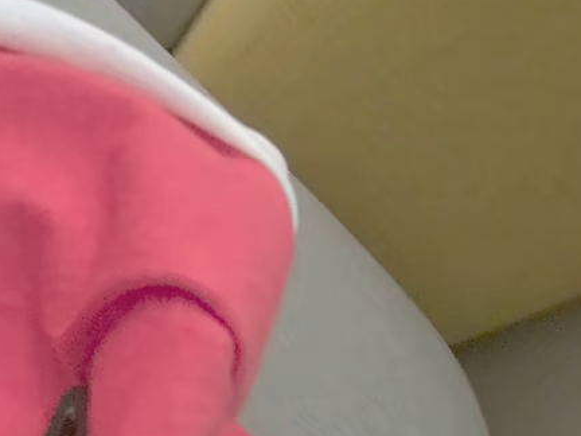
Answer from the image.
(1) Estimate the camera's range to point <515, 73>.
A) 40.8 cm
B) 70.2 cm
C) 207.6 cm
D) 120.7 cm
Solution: A
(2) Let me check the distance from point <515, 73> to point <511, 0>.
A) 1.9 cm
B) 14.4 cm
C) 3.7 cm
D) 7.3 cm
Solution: C
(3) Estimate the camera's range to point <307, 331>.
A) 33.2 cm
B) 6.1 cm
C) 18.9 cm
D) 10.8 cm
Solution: A
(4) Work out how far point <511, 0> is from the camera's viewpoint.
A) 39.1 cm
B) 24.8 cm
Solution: A
